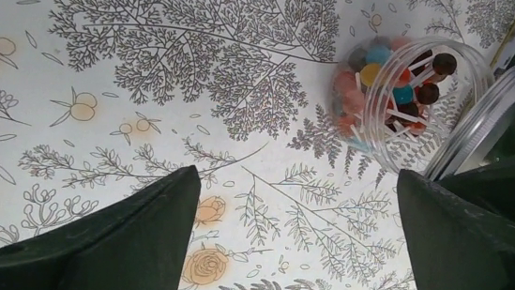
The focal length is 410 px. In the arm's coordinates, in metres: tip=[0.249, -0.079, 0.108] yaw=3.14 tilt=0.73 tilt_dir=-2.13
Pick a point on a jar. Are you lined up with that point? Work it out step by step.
Jar: pixel (413, 112)
Where the gripper would land if lowered straight down: (222, 116)
Gap right in the picture ≈ 0.116 m
Gap up in the picture ≈ -0.002 m
Picture right, in the arm's axes = (cos(yaw), sin(yaw)) = (cos(3.14), sin(3.14)) = (-1.000, 0.002)
Picture up, in the arm's axes = (-sin(yaw), cos(yaw)) = (-0.002, -1.000)
Move = gap right × picture right + gap up × picture up = 0.116 × (-1.000, 0.002) + (-0.002) × (-0.002, -1.000) = (-0.116, 0.002) m
New position = tip + move = (0.249, -0.079) + (-0.116, 0.002) = (0.133, -0.077) m
Length of the move = √((-0.116)² + 0.002²) = 0.116 m
Lined up (within 0.02 m)? 0.116 ≥ 0.02, so no
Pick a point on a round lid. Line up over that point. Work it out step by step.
Round lid: pixel (484, 124)
Where the gripper would land if lowered straight down: (222, 116)
Gap right in the picture ≈ 0.099 m
Gap up in the picture ≈ 0.008 m
Picture right, in the arm's axes = (cos(yaw), sin(yaw)) = (cos(3.14), sin(3.14)) = (-1.000, 0.002)
Picture up, in the arm's axes = (-sin(yaw), cos(yaw)) = (-0.002, -1.000)
Move = gap right × picture right + gap up × picture up = 0.099 × (-1.000, 0.002) + 0.008 × (-0.002, -1.000) = (-0.099, -0.008) m
New position = tip + move = (0.249, -0.079) + (-0.099, -0.008) = (0.150, -0.087) m
Length of the move = √((-0.099)² + (-0.008)²) = 0.099 m
Lined up before the move (within 0.02 m)? 0.099 ≥ 0.02, so no
